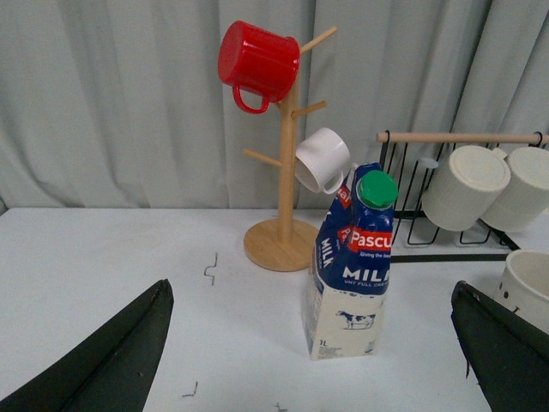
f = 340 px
Is the white mug at pixel 523,289 on the right-hand or left-hand side of the cup in this picture?
A. left
B. right
B
Locate the red mug at pixel 258,62 first; is the white mug at pixel 523,289 on its left or right side in the image?
A. left
B. right
B
Will moving the gripper forward by 20 cm overshoot the cup at the fingertips?
A. No
B. Yes
A
Assuming the red mug at pixel 258,62 stays put, should the cup be carried down or up in the picture to reach it?
A. up
B. down
A
Which is it in the photo: is the red mug at pixel 258,62 up or down from the white mug at pixel 523,289?
A. down
B. up
B
